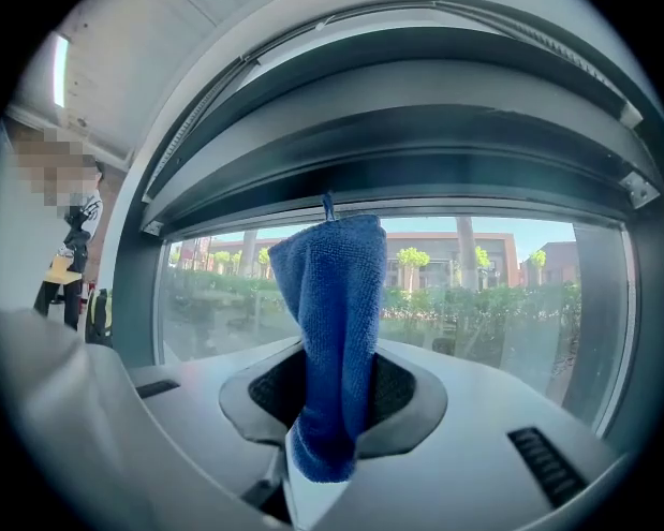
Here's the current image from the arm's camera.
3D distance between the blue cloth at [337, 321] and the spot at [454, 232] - 0.137 m
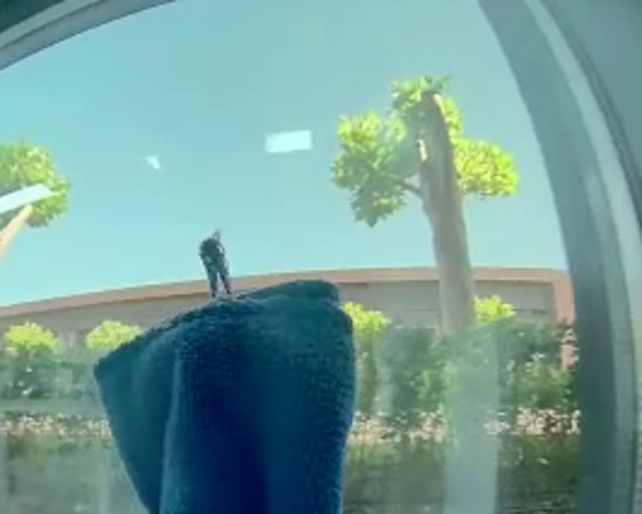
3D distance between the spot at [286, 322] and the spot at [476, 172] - 0.174 m
